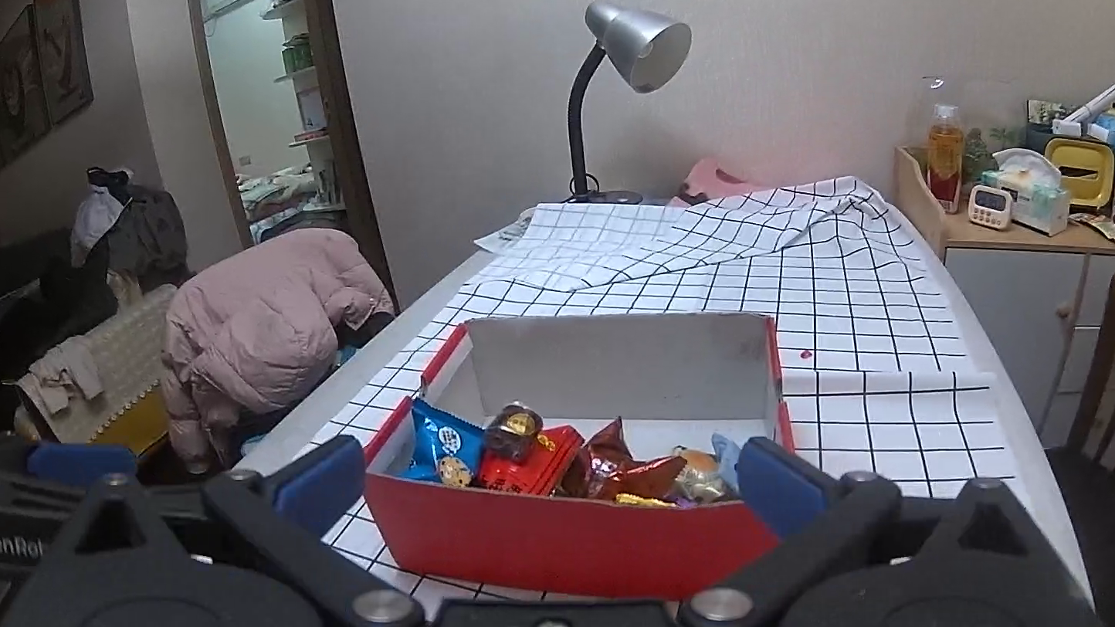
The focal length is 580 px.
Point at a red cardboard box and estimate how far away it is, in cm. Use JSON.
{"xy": [681, 378], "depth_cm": 49.9}
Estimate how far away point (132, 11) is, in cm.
145.1
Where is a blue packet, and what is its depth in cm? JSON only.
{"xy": [445, 441], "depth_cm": 38.7}
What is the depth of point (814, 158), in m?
1.06
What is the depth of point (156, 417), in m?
1.57
